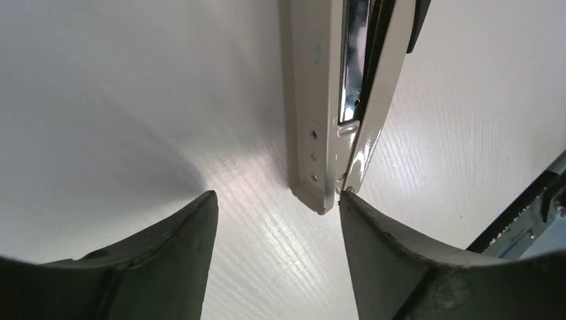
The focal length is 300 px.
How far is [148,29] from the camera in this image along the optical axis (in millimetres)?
117

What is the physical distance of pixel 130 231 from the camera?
14.4cm

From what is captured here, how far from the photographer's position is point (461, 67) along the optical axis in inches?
8.72

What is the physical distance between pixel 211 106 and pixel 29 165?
0.248 feet

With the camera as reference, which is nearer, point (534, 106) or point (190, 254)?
point (190, 254)

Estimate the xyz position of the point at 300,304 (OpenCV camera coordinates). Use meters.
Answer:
(0.014, 0.116, 0.235)

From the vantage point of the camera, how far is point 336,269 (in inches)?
9.51

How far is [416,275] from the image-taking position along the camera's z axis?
64 millimetres

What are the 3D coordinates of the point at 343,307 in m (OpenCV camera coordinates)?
(0.056, 0.136, 0.270)

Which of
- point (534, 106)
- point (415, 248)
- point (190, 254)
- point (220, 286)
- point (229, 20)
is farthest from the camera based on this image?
point (534, 106)

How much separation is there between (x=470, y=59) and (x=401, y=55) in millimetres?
110

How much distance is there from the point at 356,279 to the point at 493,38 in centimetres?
22.4

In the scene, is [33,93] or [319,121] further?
[319,121]

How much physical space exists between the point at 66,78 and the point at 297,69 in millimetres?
95

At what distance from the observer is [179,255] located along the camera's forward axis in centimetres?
9.2

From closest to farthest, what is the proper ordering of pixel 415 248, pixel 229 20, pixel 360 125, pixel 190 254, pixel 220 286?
pixel 415 248, pixel 190 254, pixel 229 20, pixel 360 125, pixel 220 286

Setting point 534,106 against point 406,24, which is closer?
point 406,24

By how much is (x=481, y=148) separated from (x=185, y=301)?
297 millimetres

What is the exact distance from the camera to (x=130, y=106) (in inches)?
4.86

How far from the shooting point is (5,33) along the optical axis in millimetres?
98

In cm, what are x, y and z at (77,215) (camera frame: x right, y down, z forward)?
(-9.1, 2.5, 12.9)

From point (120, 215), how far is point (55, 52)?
2.87 inches

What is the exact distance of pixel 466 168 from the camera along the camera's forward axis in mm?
285
